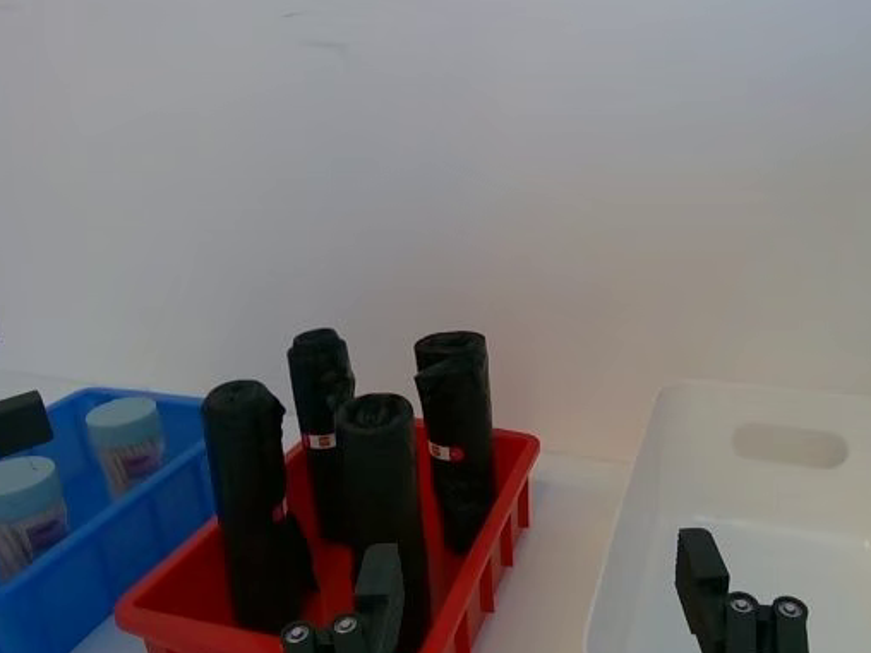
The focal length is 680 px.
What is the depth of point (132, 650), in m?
0.41
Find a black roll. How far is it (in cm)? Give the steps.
Location: (376, 424)
Endpoints: (351, 531), (423, 524)
Size in pixels = sqrt((423 - 351)^2 + (531 - 524)^2) = 72 px
Actual size: about 3.9 cm
Distance = focal length * actual size / size in pixels = 680 * 3.9 / 72 = 36.8 cm
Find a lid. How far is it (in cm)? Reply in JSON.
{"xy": [127, 422], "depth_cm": 51.1}
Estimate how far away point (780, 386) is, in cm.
54.3
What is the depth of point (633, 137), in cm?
50.5
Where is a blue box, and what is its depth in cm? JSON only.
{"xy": [33, 619], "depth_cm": 38.1}
